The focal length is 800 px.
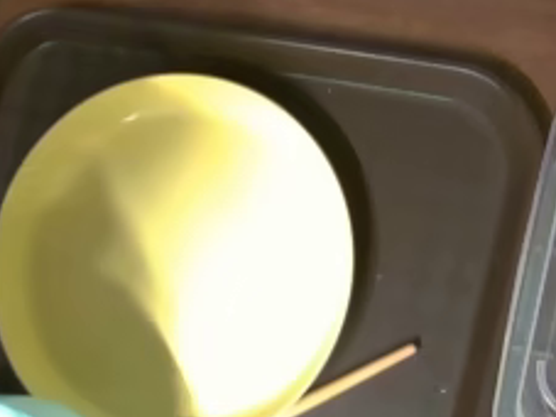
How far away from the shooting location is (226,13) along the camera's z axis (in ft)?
1.383

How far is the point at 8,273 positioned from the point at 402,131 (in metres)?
0.211

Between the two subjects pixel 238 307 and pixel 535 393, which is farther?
pixel 238 307

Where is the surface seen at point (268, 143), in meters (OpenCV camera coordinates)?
(-0.005, -0.031, 0.392)

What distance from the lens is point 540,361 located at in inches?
13.64

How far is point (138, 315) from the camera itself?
1.301 feet

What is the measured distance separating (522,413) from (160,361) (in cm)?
17.2

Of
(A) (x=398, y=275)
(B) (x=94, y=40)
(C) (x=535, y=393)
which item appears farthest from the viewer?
(B) (x=94, y=40)

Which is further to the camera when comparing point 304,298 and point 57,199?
point 57,199

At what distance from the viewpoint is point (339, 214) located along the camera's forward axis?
372 mm

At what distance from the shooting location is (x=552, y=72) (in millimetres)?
377

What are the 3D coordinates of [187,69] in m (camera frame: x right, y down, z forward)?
(-0.047, -0.071, 0.420)

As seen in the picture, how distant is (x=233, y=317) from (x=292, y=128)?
0.095 m

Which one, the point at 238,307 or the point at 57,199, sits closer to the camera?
the point at 238,307

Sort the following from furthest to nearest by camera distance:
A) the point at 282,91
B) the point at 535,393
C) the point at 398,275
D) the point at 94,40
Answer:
the point at 94,40 → the point at 282,91 → the point at 398,275 → the point at 535,393

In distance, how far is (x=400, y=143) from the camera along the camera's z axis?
0.386 metres

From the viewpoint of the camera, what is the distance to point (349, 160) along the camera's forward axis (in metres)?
0.390

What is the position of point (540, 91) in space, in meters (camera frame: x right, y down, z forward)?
(0.120, -0.053, 0.377)

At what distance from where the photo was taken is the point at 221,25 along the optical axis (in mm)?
421

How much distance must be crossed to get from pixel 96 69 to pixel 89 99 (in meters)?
0.030

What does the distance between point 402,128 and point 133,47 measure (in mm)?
150

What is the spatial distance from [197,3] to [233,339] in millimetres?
177

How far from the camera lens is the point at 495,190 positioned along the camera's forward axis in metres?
0.371
